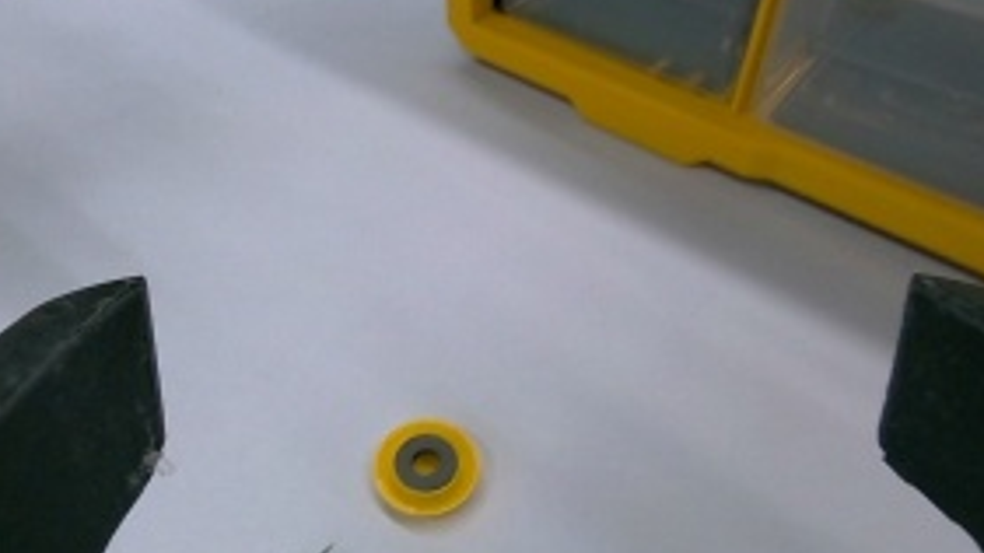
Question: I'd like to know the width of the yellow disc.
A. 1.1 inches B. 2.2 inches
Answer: A. 1.1 inches

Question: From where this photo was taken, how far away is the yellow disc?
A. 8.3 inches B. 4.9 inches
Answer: A. 8.3 inches

